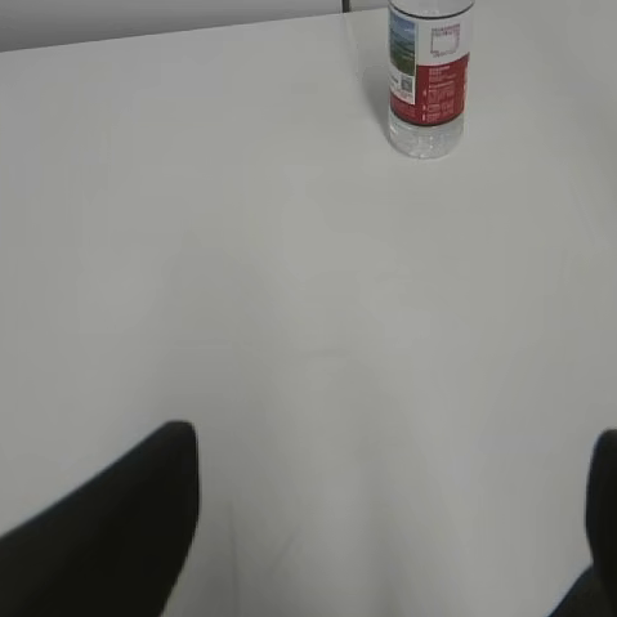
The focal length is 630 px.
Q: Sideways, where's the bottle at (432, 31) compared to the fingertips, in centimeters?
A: Right 2.4 cm
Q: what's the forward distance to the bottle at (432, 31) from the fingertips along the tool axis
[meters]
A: 0.349 m
